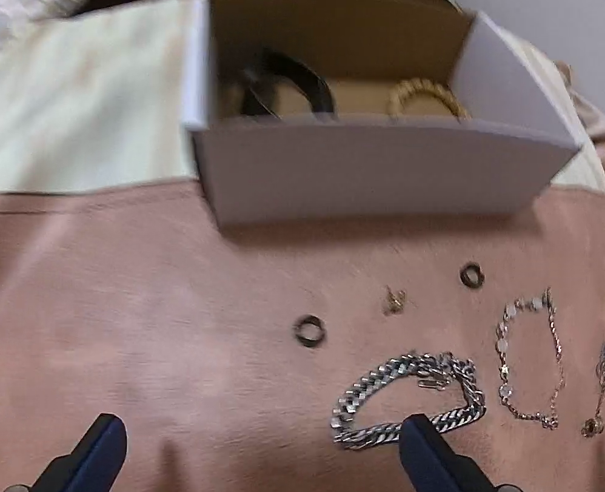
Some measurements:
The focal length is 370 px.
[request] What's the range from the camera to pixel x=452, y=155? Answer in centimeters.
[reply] Roughly 14.8 cm from the viewpoint.
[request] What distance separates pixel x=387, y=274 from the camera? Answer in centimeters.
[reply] Close to 17.7 cm.
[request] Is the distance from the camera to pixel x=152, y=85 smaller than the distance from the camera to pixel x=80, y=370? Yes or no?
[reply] No.
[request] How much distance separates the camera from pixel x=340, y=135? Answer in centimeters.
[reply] About 13.1 cm from the camera.
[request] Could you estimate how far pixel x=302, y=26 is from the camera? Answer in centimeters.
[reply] Roughly 20.1 cm from the viewpoint.
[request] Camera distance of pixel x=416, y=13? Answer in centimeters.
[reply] It's 19.6 cm away.
